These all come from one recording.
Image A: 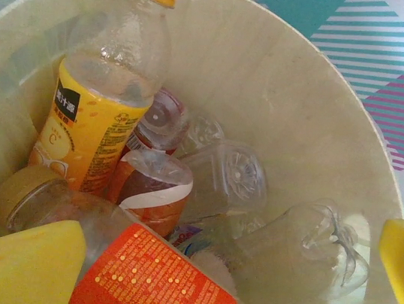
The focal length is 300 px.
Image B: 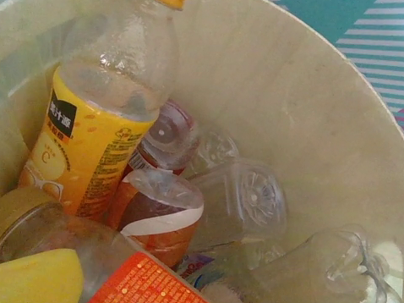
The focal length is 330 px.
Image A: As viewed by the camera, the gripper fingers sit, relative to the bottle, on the right.
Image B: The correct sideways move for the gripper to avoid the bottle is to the right.
